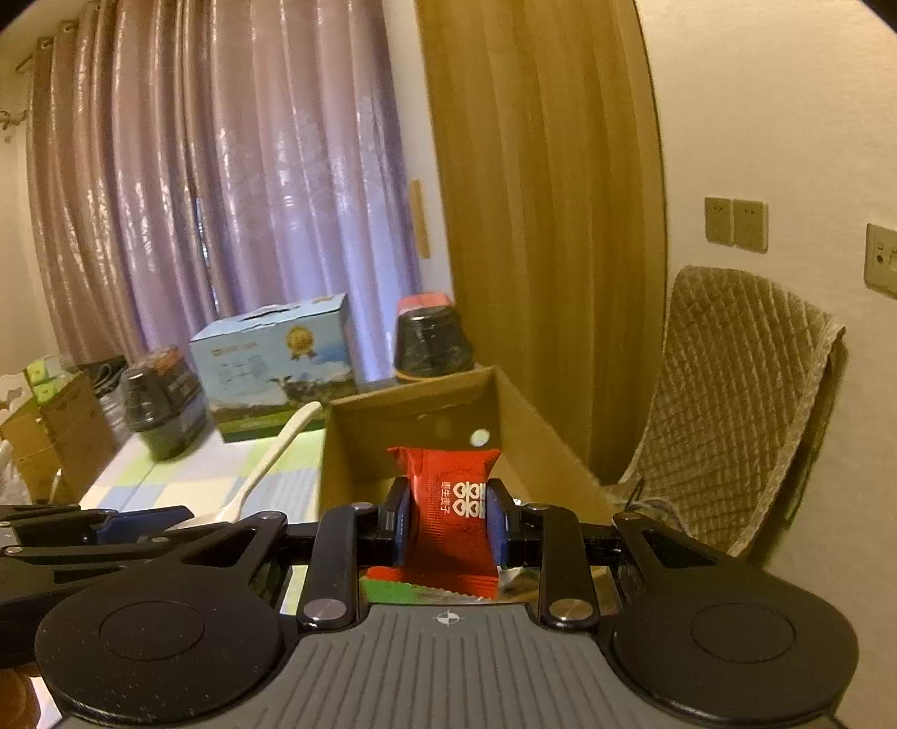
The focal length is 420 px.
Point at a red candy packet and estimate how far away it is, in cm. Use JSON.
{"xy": [449, 555], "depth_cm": 12.9}
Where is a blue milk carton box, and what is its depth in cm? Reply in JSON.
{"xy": [269, 360], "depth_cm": 63.8}
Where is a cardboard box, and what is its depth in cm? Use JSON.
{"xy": [437, 414], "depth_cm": 52.8}
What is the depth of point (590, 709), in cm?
3.7
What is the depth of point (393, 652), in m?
0.05
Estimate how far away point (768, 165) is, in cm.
46.8
